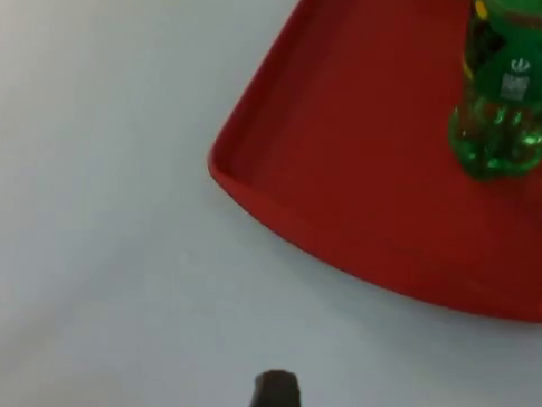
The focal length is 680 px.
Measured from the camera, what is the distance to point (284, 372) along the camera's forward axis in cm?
11.1

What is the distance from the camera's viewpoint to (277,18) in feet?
1.862

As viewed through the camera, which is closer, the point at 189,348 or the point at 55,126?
the point at 189,348

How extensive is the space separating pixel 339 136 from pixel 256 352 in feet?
0.561

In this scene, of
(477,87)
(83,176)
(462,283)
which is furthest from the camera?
(83,176)

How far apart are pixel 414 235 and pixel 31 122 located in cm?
31.9

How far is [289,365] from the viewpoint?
43.6 cm

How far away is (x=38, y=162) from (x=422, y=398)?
0.338m

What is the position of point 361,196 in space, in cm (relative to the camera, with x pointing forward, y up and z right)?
(48.2, 0.5, 6.4)

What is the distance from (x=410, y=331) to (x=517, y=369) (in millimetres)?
66

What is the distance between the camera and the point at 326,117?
515 mm

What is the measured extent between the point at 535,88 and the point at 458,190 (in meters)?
0.114

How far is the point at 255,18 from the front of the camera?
0.571m

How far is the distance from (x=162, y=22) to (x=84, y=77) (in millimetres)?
81

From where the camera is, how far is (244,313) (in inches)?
18.00

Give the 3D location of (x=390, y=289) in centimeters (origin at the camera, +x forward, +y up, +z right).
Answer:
(44.5, -5.6, 7.8)

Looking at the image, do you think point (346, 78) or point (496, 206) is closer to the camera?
point (496, 206)

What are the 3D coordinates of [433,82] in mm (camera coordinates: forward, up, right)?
(515, 90, 120)

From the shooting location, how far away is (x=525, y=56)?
0.352 meters

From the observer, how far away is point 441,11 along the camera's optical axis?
54.1 centimetres

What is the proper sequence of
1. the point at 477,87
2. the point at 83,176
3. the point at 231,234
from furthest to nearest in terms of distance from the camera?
the point at 83,176, the point at 231,234, the point at 477,87

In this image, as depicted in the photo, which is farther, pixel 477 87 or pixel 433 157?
pixel 433 157

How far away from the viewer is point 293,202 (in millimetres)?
487
